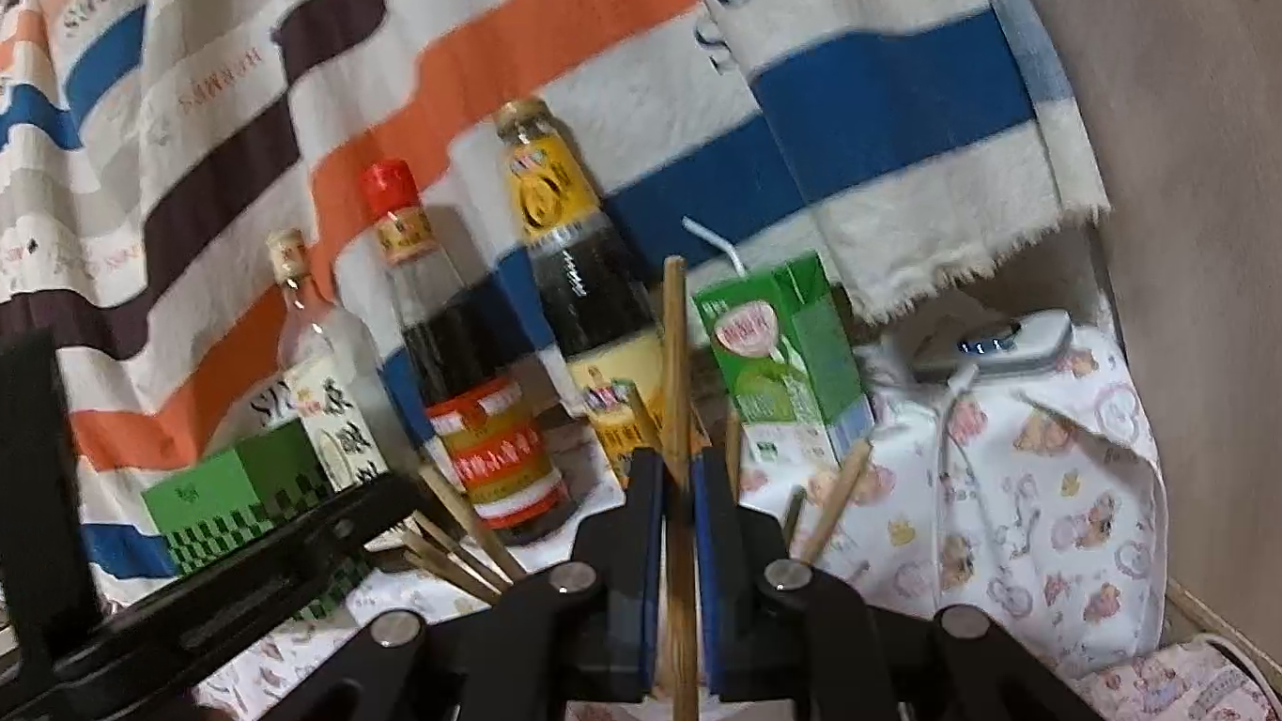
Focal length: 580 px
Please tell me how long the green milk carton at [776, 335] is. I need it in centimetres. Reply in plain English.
The length of the green milk carton at [776, 335] is about 10.4 cm.
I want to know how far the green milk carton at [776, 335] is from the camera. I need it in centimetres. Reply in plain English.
From where the picture was taken, the green milk carton at [776, 335] is about 28.1 cm away.
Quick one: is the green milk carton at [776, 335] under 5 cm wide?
no
